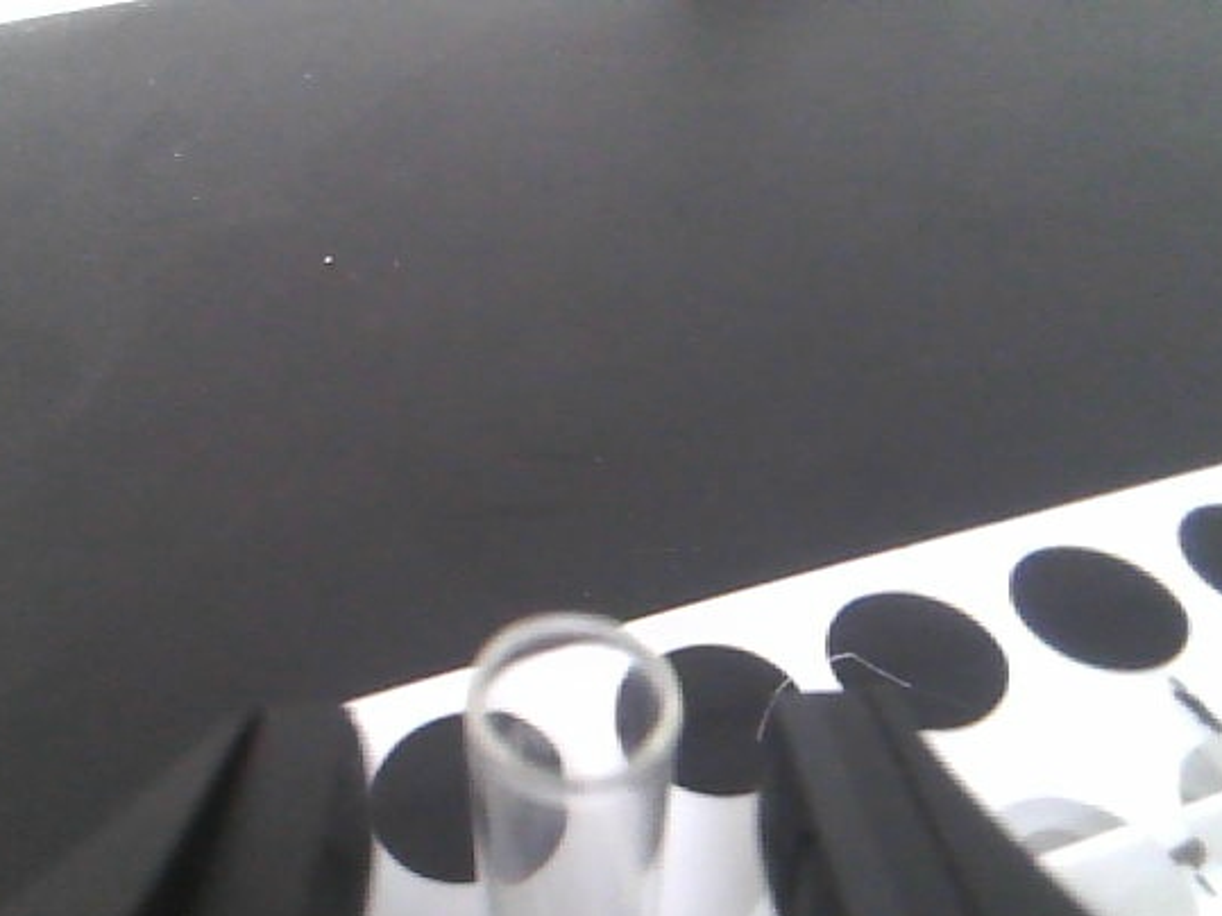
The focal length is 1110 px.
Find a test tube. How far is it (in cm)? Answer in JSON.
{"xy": [574, 708], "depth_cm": 9.9}
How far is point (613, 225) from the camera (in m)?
0.406
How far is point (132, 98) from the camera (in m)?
0.483
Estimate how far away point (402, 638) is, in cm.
26.7
